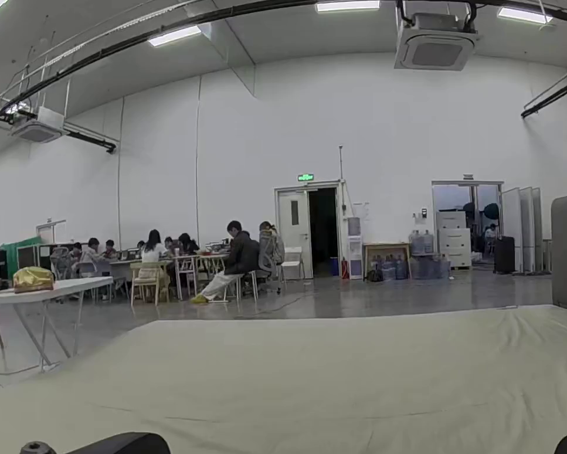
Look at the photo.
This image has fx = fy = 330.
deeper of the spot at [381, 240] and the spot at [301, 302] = spot at [381, 240]
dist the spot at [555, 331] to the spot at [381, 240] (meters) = 6.29
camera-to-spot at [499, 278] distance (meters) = 5.33
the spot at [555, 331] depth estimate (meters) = 0.82
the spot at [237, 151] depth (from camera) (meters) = 7.81
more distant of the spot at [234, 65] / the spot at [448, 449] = spot at [234, 65]
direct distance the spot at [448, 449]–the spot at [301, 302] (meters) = 4.54
